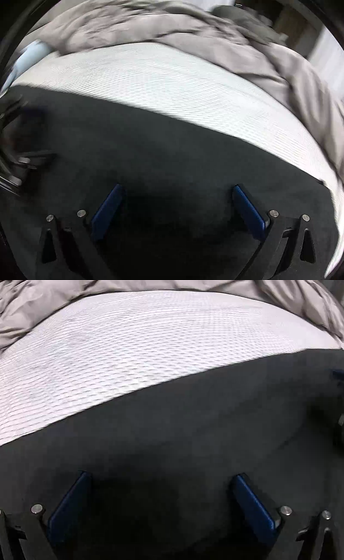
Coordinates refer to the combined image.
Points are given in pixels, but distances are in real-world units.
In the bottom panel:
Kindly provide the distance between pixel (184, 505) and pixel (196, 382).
Approximately 125mm
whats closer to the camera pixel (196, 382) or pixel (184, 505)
Pixel (184, 505)
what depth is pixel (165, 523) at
Approximately 113mm
